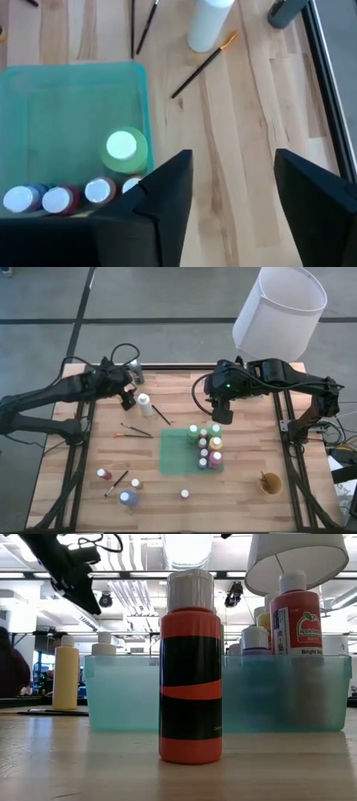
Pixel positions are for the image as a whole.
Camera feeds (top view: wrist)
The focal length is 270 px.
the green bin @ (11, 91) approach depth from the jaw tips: 260 mm
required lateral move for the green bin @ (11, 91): left
